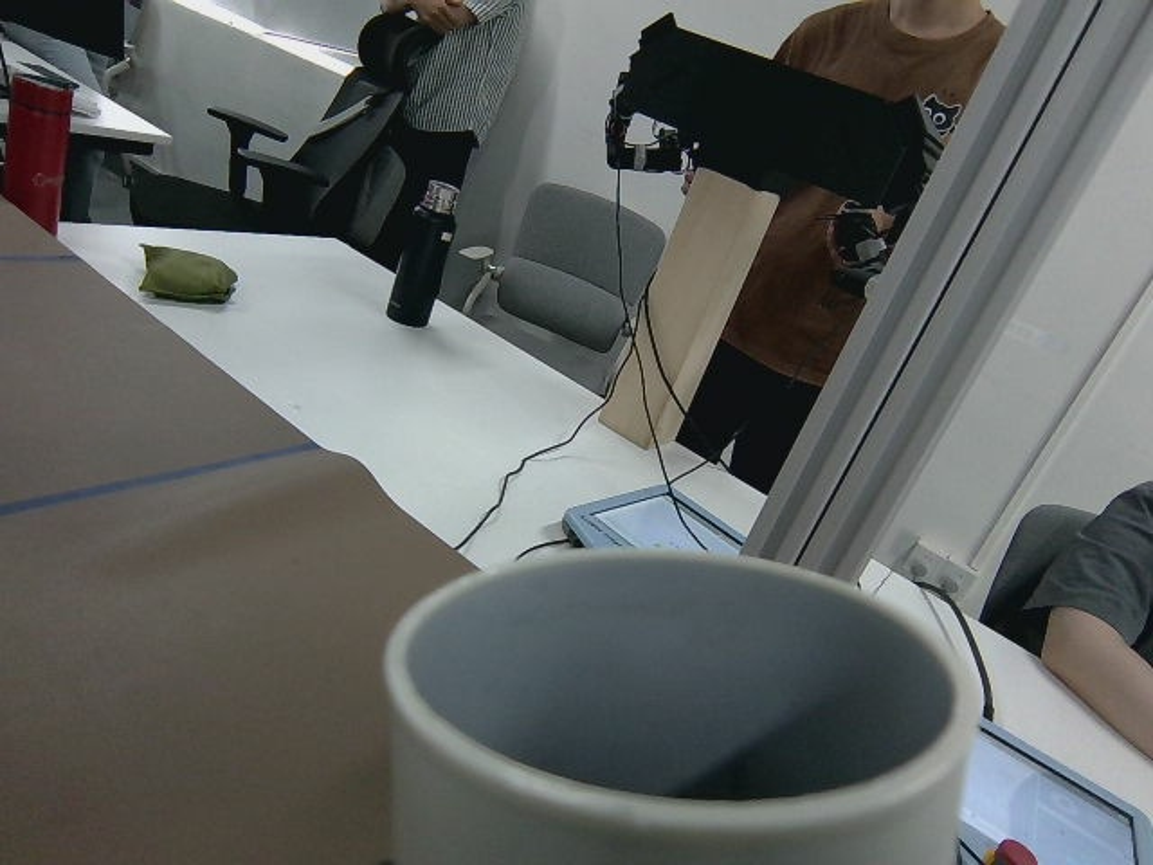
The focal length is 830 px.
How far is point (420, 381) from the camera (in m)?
1.176
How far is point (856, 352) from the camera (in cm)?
42.7
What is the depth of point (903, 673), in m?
0.129
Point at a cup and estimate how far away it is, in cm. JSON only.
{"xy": [602, 707], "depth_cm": 15.6}
